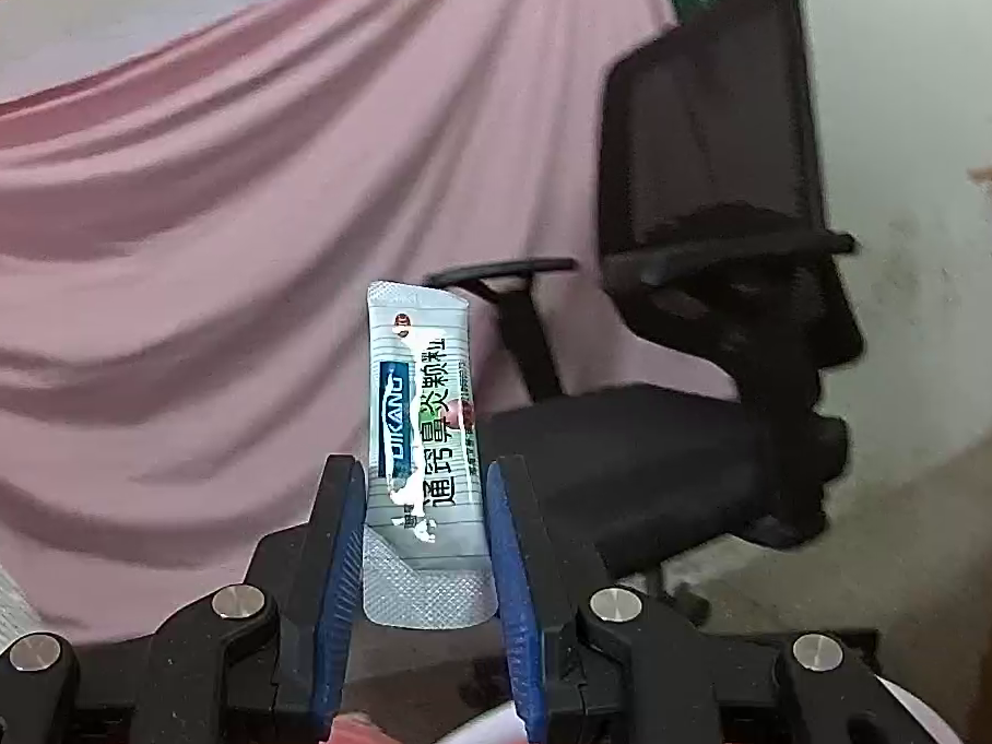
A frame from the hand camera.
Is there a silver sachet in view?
Yes.

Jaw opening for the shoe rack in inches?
No shoe rack in view.

